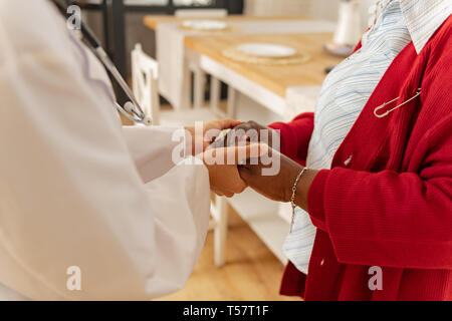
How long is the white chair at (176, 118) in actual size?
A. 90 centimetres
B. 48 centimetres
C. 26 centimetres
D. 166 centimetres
A.
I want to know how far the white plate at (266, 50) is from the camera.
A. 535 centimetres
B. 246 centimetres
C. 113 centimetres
B.
